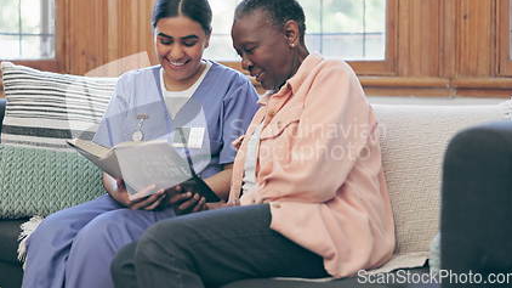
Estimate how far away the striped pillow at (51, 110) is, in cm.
348.3
